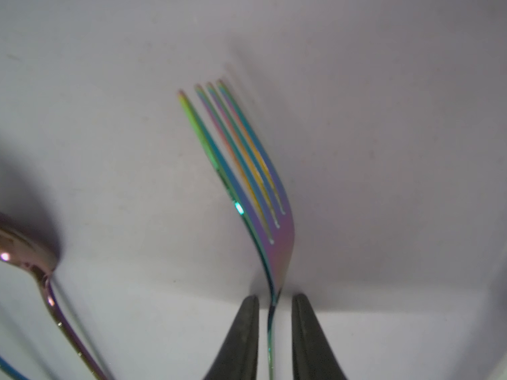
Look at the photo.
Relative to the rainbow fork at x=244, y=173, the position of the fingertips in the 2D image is lower.
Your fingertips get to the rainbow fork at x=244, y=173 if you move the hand 10 mm left, 60 mm up and 3 mm back.
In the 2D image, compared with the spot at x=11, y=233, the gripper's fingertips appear lower.
